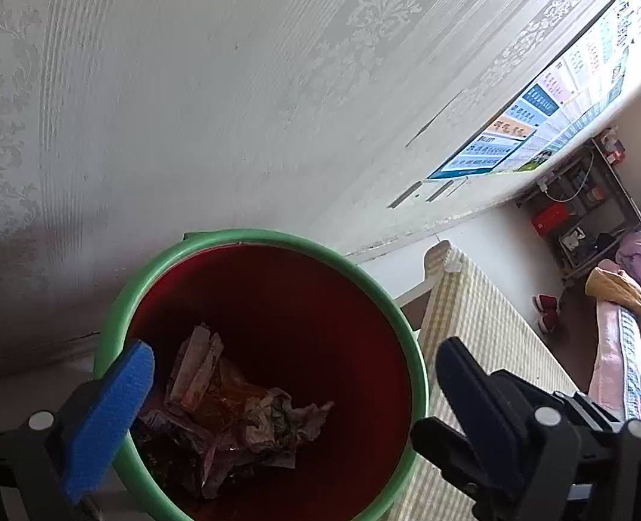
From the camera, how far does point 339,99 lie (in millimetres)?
303

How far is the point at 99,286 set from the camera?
380mm

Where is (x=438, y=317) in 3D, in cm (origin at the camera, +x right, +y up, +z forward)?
(13.9, -6.7, 41.4)

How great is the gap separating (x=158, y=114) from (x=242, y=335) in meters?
0.256

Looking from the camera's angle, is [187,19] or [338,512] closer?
[187,19]

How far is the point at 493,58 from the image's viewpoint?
1.162 feet

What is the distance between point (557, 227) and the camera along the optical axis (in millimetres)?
2222

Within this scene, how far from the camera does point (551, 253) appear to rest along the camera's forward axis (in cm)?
223.5

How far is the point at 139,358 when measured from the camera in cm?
9.9

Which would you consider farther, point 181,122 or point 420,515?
point 420,515

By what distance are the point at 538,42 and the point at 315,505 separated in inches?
22.87

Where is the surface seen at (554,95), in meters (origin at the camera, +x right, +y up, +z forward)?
(0.500, 0.336, 0.602)

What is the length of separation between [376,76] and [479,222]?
62.48 inches

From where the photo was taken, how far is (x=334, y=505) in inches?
9.59

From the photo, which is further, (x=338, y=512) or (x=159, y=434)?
(x=159, y=434)

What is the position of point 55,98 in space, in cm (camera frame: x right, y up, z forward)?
(-14.5, 8.8, 14.9)

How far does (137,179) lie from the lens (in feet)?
0.845

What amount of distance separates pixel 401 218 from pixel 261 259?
62.3cm

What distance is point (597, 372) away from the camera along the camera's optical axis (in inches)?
33.64

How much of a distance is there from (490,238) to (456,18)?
5.254 ft

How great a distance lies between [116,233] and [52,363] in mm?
389

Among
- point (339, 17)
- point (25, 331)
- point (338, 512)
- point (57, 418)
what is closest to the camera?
point (57, 418)

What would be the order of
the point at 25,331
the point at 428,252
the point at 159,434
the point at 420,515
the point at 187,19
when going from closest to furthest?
the point at 187,19
the point at 420,515
the point at 159,434
the point at 25,331
the point at 428,252
